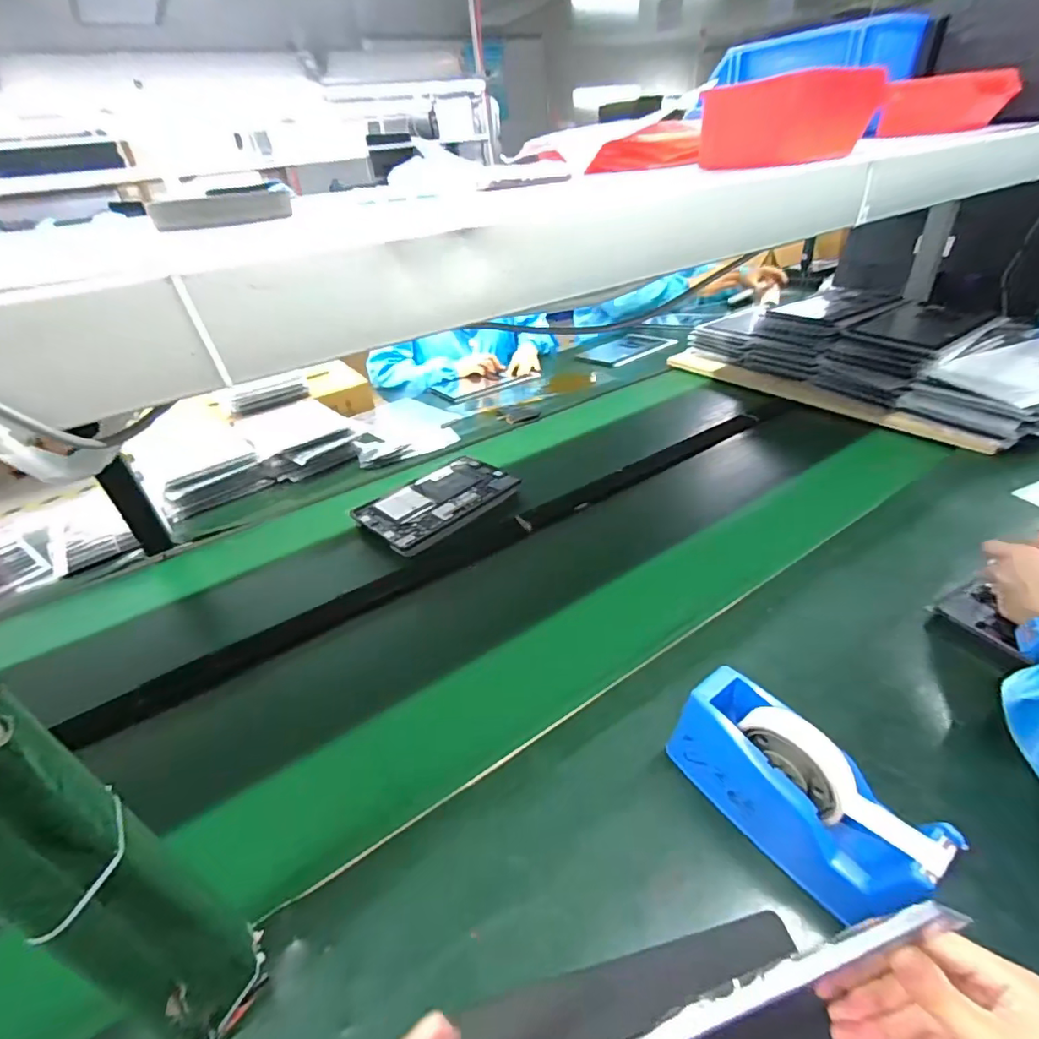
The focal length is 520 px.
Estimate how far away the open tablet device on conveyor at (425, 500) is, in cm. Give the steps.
Opposite edges: (375, 536), (507, 472)
Actual size ≈ 25.2 cm
Apparent size = √((507 − 375)² + (536 − 472)²) = 147 px
Depth = focal length × actual size / apparent size = 520 × 25.2 / 147 = 89.1 cm
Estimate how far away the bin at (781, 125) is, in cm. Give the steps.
Opposite edges: (701, 125), (882, 103)
Actual size ≈ 18.0 cm
Apparent size = √((882 − 701)² + (125 − 103)²) = 182 px
Depth = focal length × actual size / apparent size = 520 × 18.0 / 182 = 51.4 cm
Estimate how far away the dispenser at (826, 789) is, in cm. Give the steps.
Opposite edges: (679, 714), (932, 897)
Actual size ≈ 25.1 cm
Apparent size = √((932 − 679)² + (897 − 714)²) = 312 px
Depth = focal length × actual size / apparent size = 520 × 25.1 / 312 = 41.8 cm
